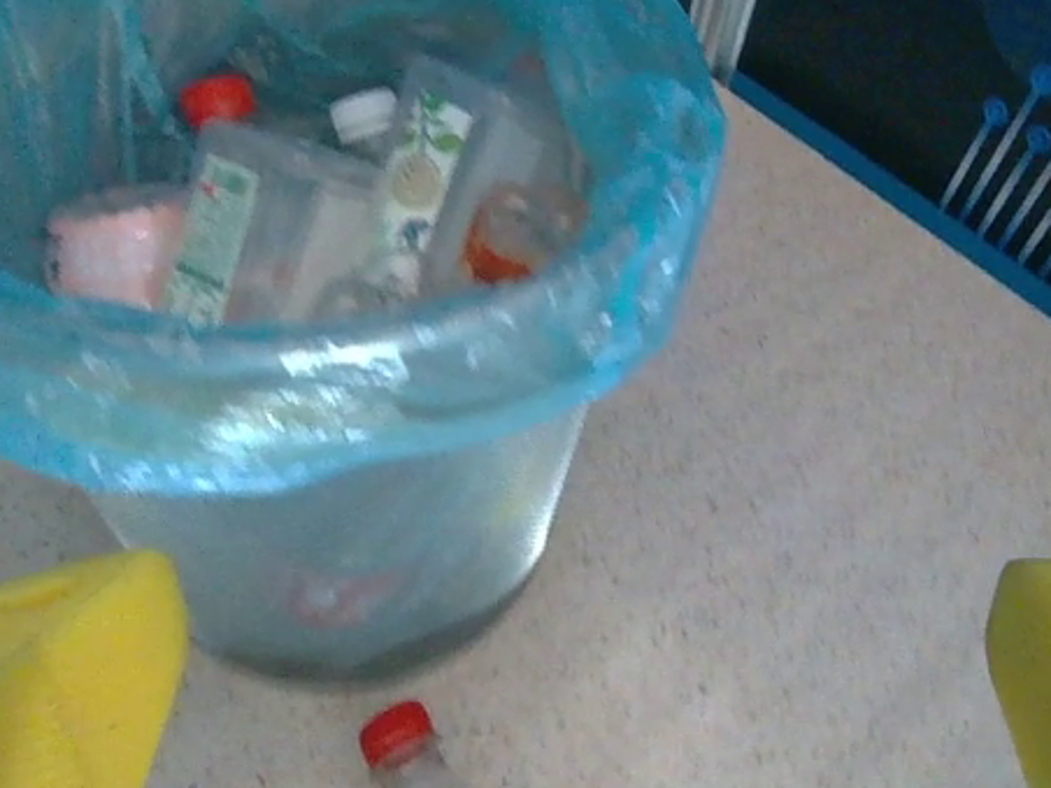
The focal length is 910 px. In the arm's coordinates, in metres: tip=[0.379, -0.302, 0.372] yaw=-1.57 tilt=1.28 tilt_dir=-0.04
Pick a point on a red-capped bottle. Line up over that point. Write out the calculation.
Red-capped bottle: pixel (396, 740)
Where the gripper would land: below the picture
Offset right in the picture: about -0.032 m
Offset up in the picture: about 0.088 m
Picture right, in the arm's axes = (cos(yaw), sin(yaw)) = (cos(-1.57), sin(-1.57)) = (0.001, -1.000)
Picture up, in the arm's axes = (-sin(yaw), cos(yaw)) = (1.000, 0.001)
Move = offset right * picture right + offset up * picture up = -0.032 * (0.001, -1.000) + 0.088 * (1.000, 0.001) = (0.088, 0.032) m
Goal = tip + move = (0.379, -0.302) + (0.088, 0.032) = (0.467, -0.270) m
Distance to move = sqrt(0.088^2 + 0.032^2) = 0.094 m
Lined up before moving (within 0.02 m)? 0.094 >= 0.02, so no
